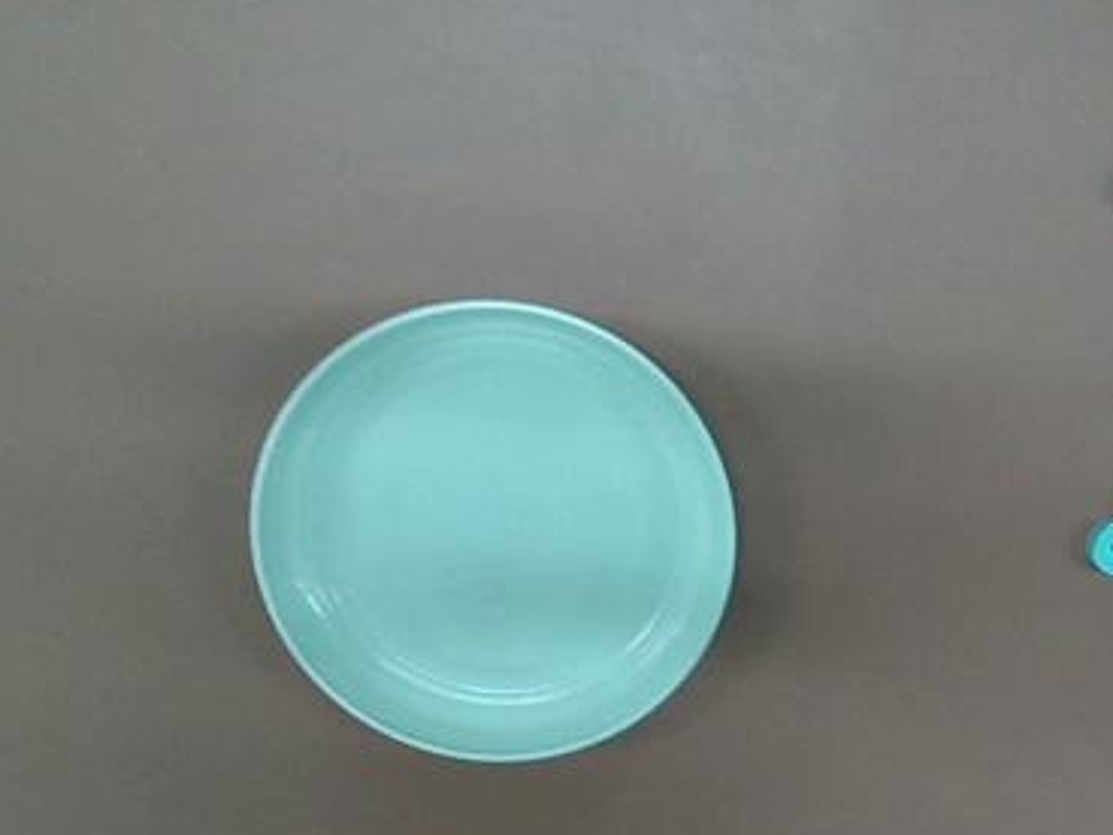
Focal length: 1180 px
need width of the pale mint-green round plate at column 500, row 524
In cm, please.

19.7

